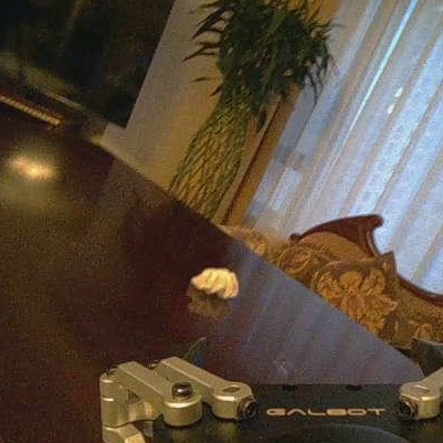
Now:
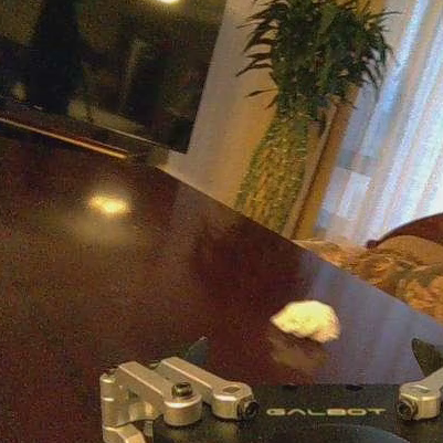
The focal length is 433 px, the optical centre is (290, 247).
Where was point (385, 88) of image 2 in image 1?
[323, 94]
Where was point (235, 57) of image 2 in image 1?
[184, 42]
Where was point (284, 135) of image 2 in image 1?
[224, 124]
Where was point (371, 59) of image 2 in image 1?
[314, 64]
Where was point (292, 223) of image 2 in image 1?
[223, 209]
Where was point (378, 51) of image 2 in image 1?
[321, 58]
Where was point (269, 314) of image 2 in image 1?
[187, 278]
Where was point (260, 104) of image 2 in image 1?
[203, 90]
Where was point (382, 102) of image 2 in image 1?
[320, 106]
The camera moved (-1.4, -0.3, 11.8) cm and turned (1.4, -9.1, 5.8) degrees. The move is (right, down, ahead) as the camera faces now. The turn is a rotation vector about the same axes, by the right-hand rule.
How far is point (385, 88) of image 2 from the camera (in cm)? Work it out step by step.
In image 1: (323, 94)
Lens distortion: small
Corrected for the turn = (323, 94) rotated by (-1.4, 9.1, -5.8) degrees = (377, 96)
Shift in x = 377 - 385 = -8 px, too small to triangulate
Estimated depth ≈ 259.7 cm
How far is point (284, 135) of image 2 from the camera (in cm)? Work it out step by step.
In image 1: (224, 124)
Lens distortion: small
Corrected for the turn = (224, 124) rotated by (-1.4, 9.1, -5.8) degrees = (282, 141)
Shift in y = 141 - 135 = 6 px, too small to triangulate
Estimated depth ≈ 209.0 cm
